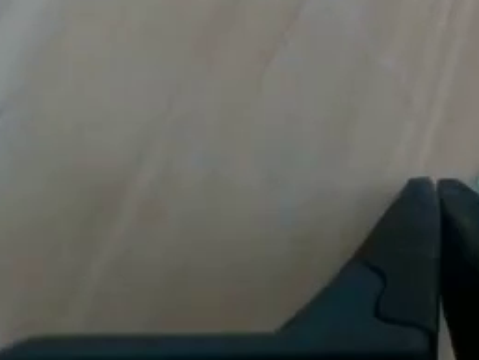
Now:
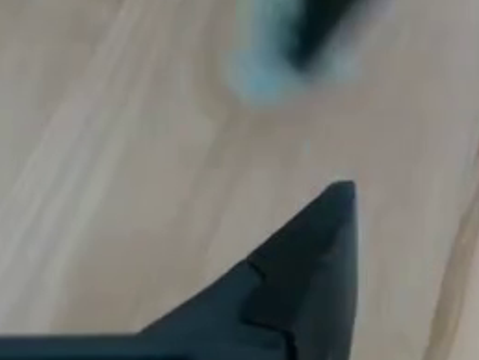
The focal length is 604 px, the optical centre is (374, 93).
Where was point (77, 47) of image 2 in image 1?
out of view
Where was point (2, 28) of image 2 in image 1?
out of view
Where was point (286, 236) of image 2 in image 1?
on the gripper
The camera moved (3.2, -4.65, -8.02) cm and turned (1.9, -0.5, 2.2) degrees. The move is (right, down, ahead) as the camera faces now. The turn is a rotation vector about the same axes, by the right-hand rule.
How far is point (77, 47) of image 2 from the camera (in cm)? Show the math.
Match in image 1: out of view, so can't triangulate
Estimated depth ≈ 18.5 cm
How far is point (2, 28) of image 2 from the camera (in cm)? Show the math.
Match in image 1: out of view, so can't triangulate
Estimated depth ≈ 17.8 cm
